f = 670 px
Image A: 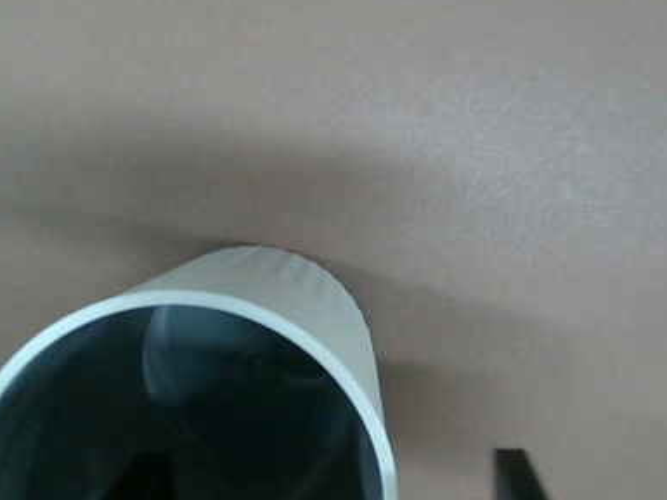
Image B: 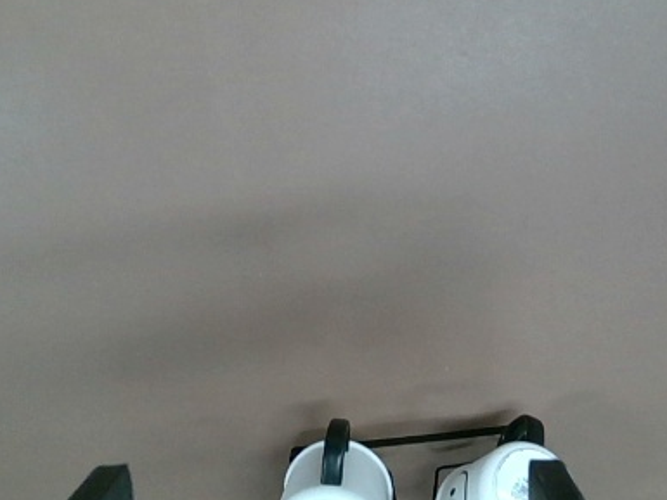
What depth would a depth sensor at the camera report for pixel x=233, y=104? 59.1 centimetres.
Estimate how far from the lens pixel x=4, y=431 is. 67.3 centimetres.
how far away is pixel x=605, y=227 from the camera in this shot 58.1 centimetres.
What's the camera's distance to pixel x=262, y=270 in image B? 61.8 centimetres.
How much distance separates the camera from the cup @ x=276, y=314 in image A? 13.5 centimetres.
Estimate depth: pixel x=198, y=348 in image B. 63.9 centimetres.
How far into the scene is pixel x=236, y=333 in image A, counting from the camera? 21.3 centimetres.
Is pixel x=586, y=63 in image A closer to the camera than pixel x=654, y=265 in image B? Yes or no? Yes.
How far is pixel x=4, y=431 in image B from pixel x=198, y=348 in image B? 21.3 centimetres.
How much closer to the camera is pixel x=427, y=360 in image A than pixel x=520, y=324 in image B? 39.4 centimetres.
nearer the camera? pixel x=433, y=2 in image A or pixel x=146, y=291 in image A Pixel x=146, y=291 in image A.
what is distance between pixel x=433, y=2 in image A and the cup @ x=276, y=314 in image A 11.7 centimetres.
